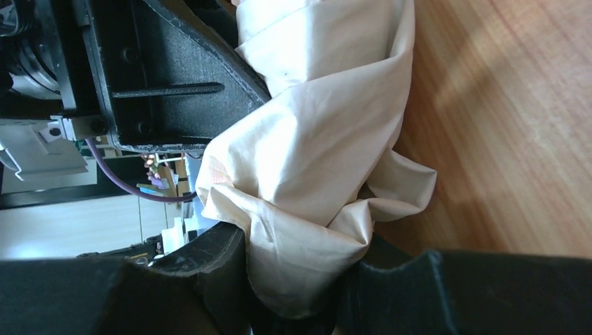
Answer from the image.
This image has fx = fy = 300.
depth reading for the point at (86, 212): 3.850 meters
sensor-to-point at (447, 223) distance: 0.092 meters
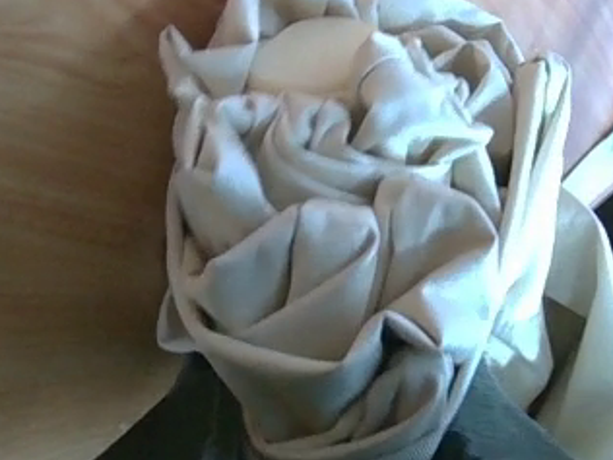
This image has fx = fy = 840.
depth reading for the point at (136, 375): 0.142 meters
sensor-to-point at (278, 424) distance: 0.100 meters
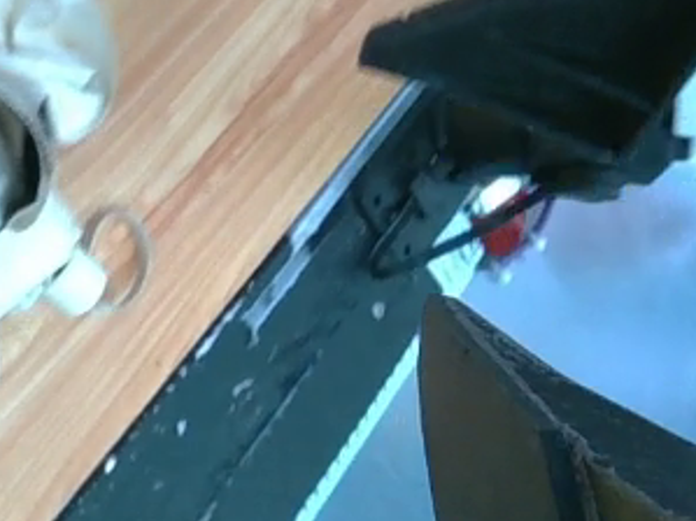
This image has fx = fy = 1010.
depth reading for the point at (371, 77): 0.601 meters
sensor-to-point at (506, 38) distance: 0.275 meters
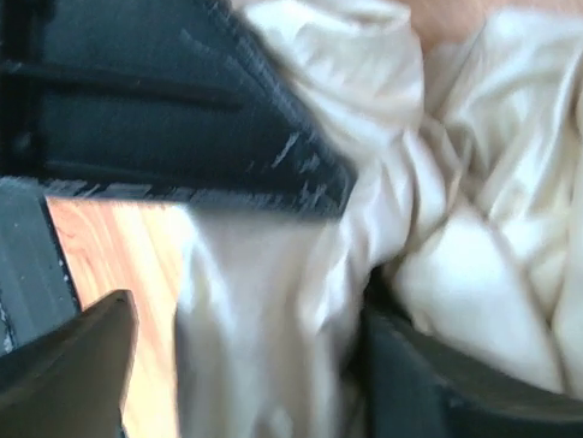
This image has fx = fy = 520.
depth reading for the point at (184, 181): 0.113 meters
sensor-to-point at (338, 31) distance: 0.112 meters
